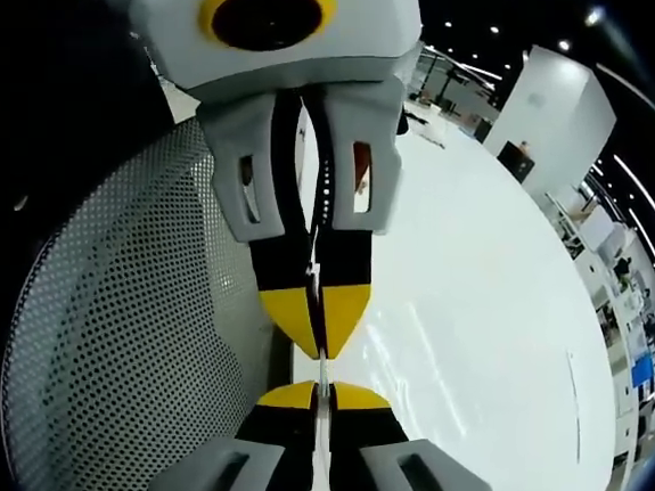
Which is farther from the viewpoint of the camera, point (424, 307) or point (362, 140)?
point (424, 307)

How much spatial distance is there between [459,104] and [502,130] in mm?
2847

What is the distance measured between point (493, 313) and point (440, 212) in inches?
8.42

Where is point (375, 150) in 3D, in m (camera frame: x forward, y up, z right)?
(0.082, 0.035, 0.018)

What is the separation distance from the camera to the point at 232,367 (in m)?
0.165

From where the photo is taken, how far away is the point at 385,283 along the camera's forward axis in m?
0.272

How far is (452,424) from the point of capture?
6.79 inches

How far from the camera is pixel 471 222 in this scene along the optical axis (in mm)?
442

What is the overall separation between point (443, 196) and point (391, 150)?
45.9cm

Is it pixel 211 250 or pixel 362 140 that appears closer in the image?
pixel 362 140

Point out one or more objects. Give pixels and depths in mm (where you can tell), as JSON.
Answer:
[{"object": "glossy white table", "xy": [480, 316], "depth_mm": 280}, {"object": "thin pale strip", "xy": [320, 424]}, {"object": "grey perforated metal panel", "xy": [127, 338]}]

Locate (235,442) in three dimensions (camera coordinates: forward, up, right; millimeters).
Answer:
(45, -52, -25)

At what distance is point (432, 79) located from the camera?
418.7 cm

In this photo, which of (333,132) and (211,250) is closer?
(333,132)

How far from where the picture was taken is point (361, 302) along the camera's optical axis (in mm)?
101

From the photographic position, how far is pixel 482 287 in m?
0.320

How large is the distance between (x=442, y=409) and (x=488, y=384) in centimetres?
8.6

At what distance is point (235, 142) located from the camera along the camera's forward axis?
3.41 inches
